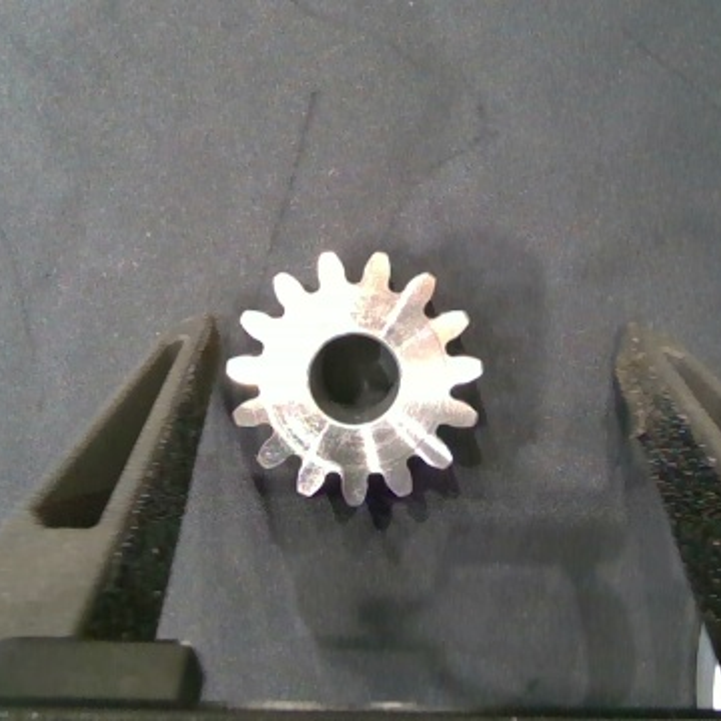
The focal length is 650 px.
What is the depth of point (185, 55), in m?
0.13
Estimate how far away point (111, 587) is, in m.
0.07
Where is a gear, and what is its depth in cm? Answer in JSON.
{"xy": [353, 373], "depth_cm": 12.8}
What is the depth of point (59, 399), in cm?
13.5
